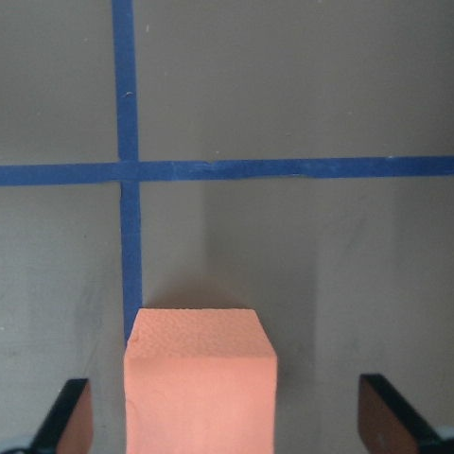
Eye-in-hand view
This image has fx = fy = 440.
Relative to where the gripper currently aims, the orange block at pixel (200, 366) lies 0.7 cm to the left and 0.3 cm up.
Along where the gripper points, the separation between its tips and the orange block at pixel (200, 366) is 0.9 cm.
